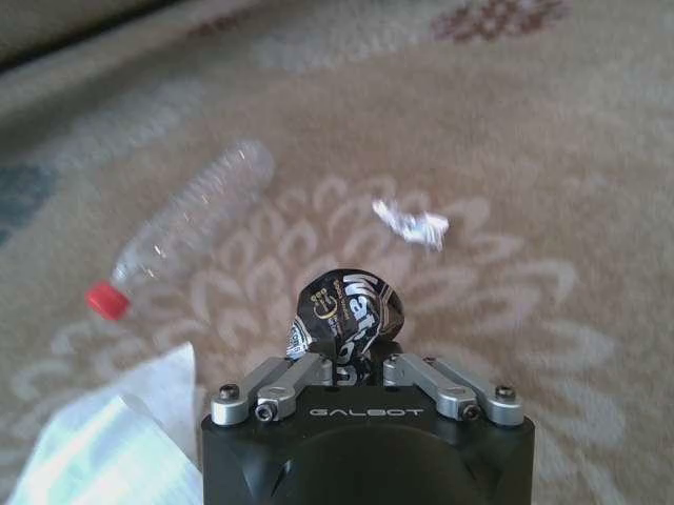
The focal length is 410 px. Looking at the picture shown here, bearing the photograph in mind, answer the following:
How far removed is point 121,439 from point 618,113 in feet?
1.661

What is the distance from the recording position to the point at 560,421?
0.224m

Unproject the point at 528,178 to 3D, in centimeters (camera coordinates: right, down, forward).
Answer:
(17.9, -7.1, 37.2)

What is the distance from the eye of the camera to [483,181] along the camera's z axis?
0.384m

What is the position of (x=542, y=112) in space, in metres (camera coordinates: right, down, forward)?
(0.229, -0.156, 0.443)

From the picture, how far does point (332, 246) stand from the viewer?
37.2 centimetres

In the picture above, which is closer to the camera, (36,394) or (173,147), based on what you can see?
(36,394)

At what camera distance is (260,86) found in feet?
2.320

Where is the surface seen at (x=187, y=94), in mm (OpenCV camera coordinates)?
(-273, -309, 781)

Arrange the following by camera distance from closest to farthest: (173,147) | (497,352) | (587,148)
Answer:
(497,352)
(587,148)
(173,147)

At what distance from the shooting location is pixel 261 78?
2.417 feet

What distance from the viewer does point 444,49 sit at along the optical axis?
0.628 meters

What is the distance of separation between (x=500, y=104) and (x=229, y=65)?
1.939 ft

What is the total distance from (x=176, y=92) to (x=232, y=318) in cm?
64.1

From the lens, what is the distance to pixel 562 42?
0.547 m

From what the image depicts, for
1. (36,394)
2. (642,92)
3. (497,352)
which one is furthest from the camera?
(642,92)

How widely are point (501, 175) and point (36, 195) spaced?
2.125ft

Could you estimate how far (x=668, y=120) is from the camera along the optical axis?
0.381 m

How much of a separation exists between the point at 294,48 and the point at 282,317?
2.217 feet

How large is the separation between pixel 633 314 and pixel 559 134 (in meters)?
0.221

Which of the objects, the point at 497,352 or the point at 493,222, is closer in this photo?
the point at 497,352

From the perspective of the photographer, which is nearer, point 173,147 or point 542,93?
point 542,93

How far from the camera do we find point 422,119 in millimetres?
494
